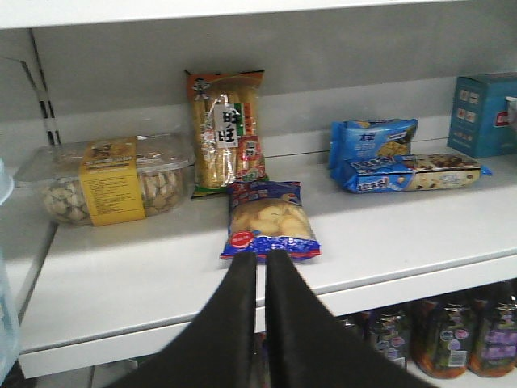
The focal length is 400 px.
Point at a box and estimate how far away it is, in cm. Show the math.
Position in the image: (480, 132)
Endpoints: (482, 75), (482, 157)
Apparent span = 157 - 75 = 82 px
Real span: about 15.5 cm
Depth = focal length * real span / apparent span = 400 * 15.5 / 82 = 75.6 cm
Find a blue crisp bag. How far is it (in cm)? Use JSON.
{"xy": [268, 217], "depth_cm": 51.3}
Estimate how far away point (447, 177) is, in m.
0.636
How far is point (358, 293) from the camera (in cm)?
44.0
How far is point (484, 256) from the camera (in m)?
0.484
